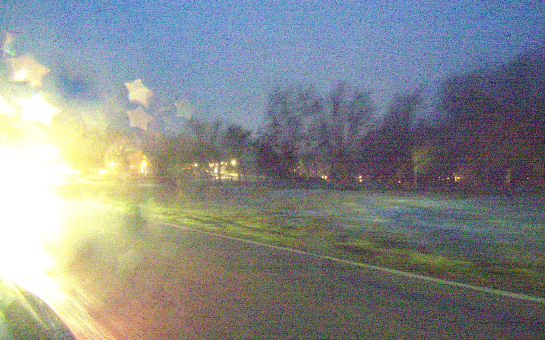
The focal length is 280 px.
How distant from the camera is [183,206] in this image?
39.1 feet

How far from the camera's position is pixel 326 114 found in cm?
2922

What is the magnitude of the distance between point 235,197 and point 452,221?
1130 centimetres

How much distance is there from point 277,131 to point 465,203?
18683 mm

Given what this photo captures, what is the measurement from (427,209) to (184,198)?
1291cm

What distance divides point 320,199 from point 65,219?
31.8 feet

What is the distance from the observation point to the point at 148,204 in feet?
45.3

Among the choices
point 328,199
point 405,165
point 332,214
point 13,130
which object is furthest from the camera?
point 13,130

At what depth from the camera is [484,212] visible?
28.0ft

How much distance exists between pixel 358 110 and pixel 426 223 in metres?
20.9

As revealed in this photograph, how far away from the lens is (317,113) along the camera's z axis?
29.4 meters

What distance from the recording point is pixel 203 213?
9.91 meters

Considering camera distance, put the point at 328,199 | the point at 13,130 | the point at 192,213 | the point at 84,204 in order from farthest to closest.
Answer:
the point at 13,130 → the point at 84,204 → the point at 328,199 → the point at 192,213

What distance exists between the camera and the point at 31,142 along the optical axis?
78.1 meters

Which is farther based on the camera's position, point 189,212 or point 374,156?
point 374,156

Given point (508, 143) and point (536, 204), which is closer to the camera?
point (536, 204)

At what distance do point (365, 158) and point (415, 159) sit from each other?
4325mm

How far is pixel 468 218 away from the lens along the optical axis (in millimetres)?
7469

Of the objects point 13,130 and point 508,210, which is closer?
point 508,210

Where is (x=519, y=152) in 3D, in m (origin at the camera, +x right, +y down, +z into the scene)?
(17.97, -1.15, 20.22)

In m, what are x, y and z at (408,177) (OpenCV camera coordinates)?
(35.34, 2.04, 71.17)

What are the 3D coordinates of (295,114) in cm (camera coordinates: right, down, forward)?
(260, -509, 2707)

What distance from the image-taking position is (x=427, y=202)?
36.7 feet
